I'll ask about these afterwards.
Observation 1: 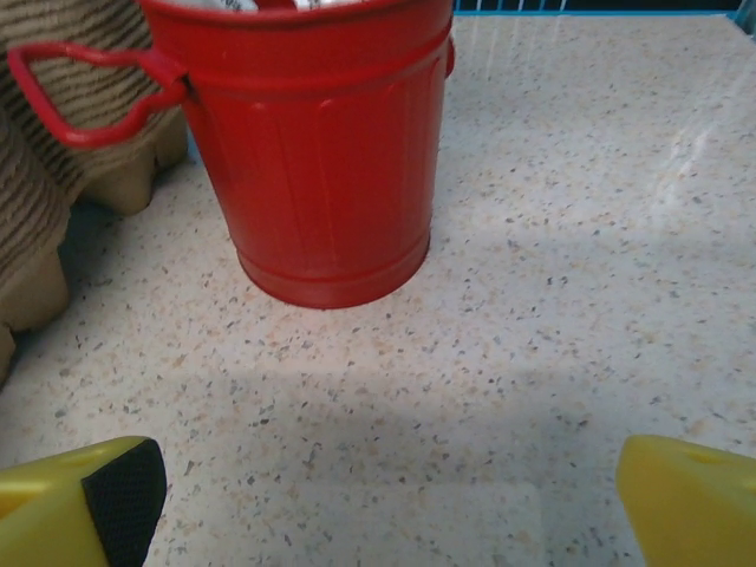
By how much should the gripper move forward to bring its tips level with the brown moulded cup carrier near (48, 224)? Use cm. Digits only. 8
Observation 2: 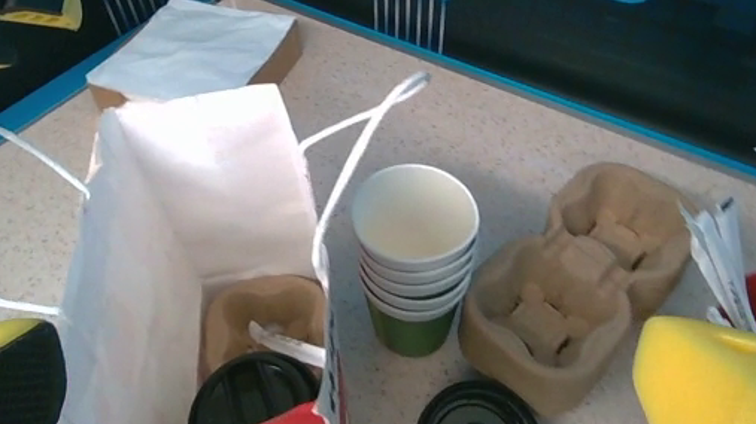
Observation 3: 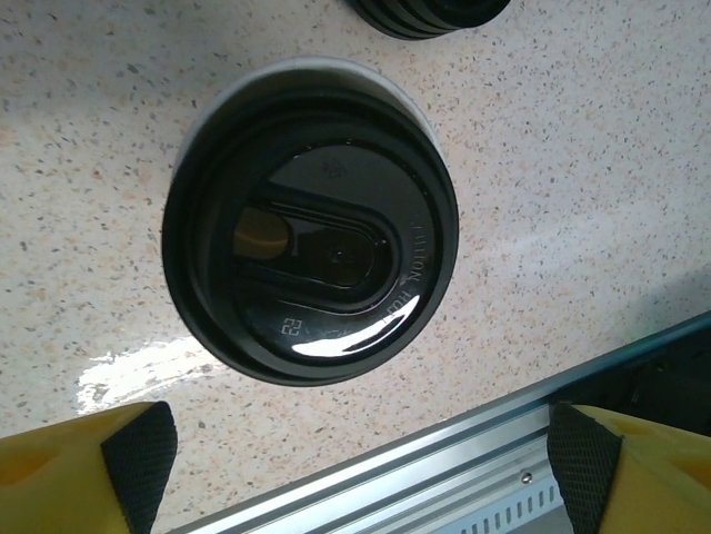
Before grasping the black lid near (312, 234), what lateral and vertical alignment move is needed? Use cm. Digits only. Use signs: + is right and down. -1, -3
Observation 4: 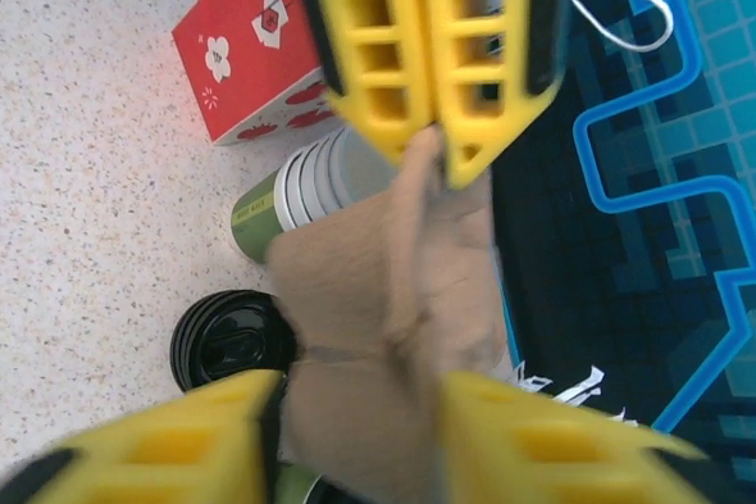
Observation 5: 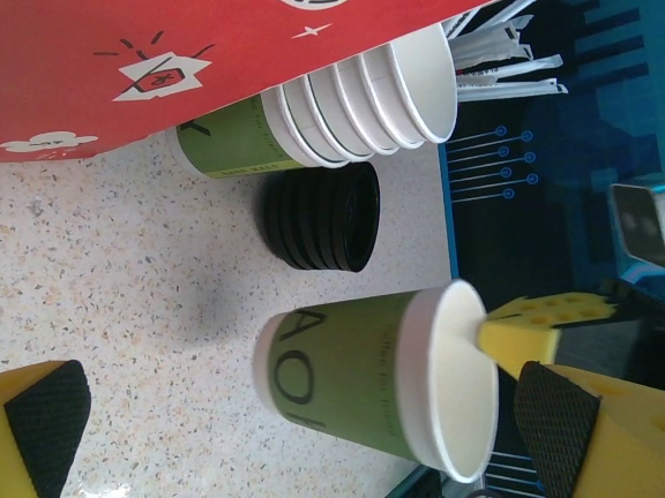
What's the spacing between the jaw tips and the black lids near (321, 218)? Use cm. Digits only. 24
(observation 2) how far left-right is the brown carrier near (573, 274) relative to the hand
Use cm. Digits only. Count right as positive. 18
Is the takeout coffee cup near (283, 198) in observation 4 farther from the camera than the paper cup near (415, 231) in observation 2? no
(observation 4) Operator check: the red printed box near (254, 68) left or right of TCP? left
